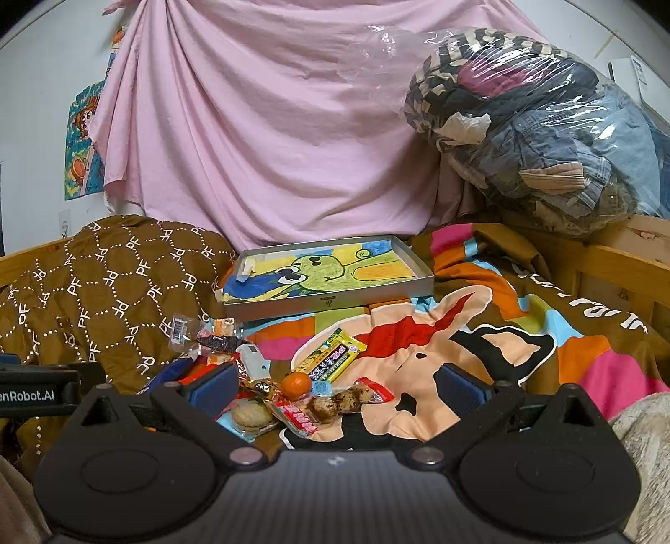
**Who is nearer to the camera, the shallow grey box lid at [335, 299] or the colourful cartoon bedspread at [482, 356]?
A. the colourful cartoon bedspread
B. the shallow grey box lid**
A.

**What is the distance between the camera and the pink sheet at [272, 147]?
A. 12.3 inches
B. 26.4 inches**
B.

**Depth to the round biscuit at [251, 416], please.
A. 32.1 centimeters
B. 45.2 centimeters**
A.

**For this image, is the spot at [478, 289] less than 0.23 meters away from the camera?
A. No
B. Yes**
A.

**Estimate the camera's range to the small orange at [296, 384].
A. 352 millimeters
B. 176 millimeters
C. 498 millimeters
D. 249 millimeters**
A.

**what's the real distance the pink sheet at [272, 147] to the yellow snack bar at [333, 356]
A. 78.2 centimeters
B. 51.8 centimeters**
B.

